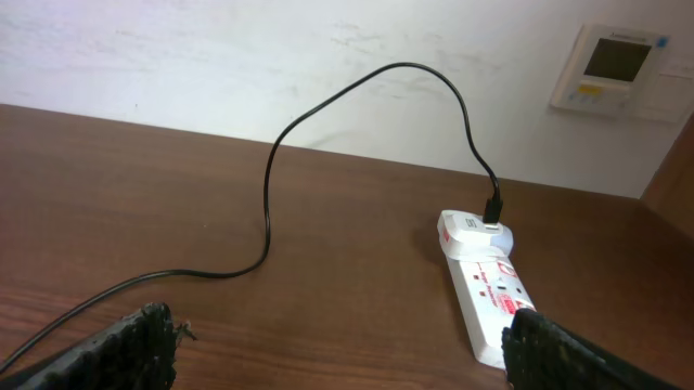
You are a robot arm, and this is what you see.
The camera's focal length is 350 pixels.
Compared with the jaws, the white adapter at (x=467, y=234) is off to the right.
In the pointing direction, the distance still to close between the jaws and the white adapter is 9.3 in.
